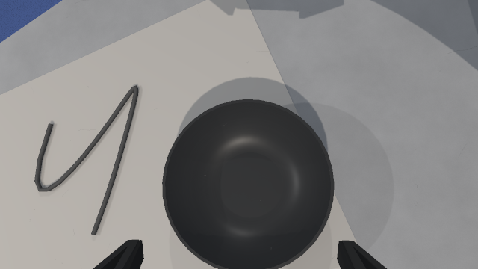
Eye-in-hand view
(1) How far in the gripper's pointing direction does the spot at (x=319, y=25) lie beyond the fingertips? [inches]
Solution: Roughly 12.4 inches.
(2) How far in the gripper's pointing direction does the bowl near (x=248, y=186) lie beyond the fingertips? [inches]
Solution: Roughly 9.2 inches.
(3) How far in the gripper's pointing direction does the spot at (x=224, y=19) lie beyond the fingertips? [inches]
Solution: Roughly 13.2 inches.
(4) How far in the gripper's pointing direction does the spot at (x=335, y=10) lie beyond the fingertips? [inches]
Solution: Roughly 12.6 inches.
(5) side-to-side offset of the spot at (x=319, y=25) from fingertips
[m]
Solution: Right by 0.089 metres.
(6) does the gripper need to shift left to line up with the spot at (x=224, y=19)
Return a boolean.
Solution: True
